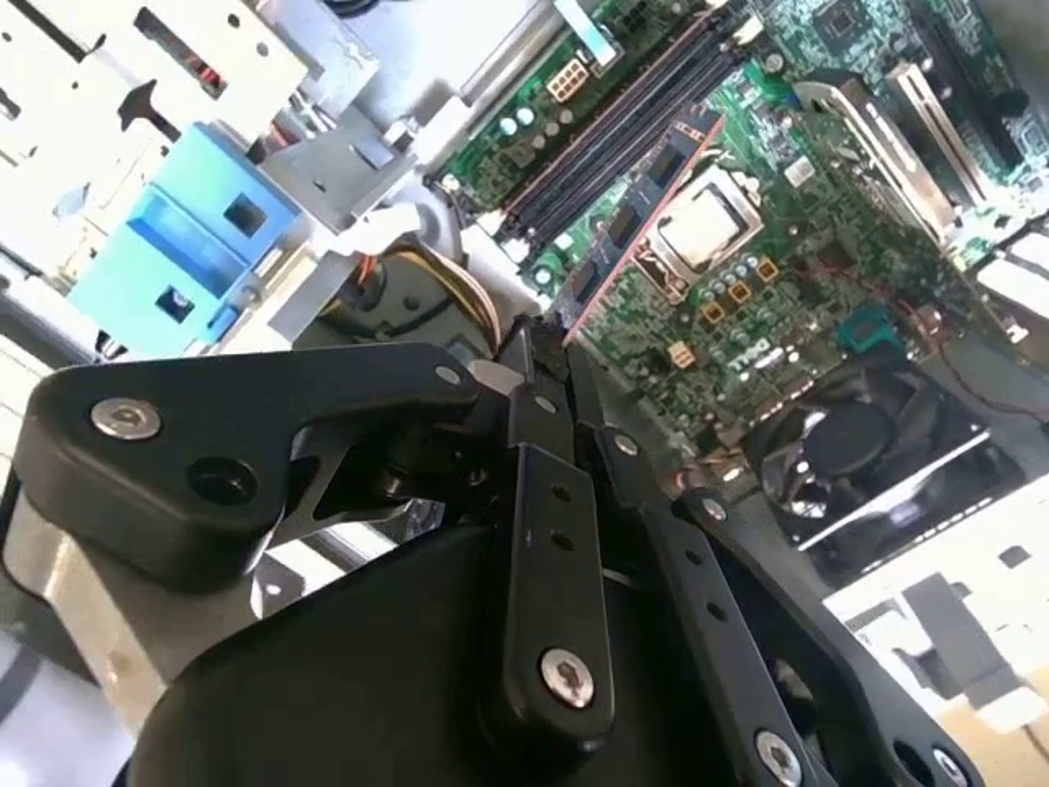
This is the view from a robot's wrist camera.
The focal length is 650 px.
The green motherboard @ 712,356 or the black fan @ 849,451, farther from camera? green motherboard
